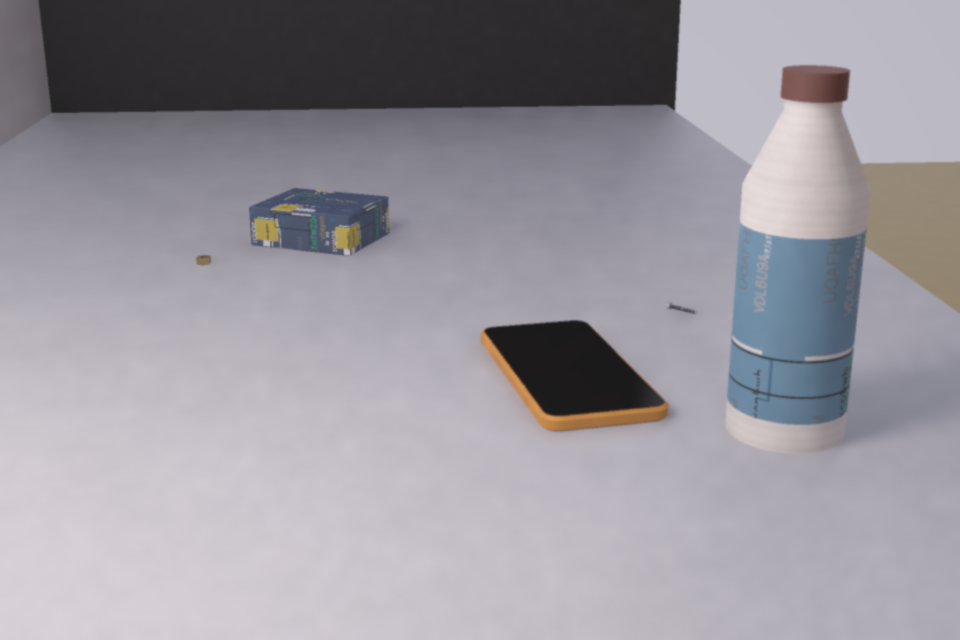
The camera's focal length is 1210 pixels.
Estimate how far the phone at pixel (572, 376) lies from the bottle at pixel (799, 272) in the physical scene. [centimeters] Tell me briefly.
About 14.9 cm, straight-line.
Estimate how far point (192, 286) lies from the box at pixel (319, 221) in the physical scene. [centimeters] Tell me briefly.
About 11.7 cm, straight-line.
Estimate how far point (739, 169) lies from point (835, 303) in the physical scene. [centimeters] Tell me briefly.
About 66.1 cm, straight-line.
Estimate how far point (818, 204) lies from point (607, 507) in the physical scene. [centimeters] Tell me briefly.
About 16.5 cm, straight-line.
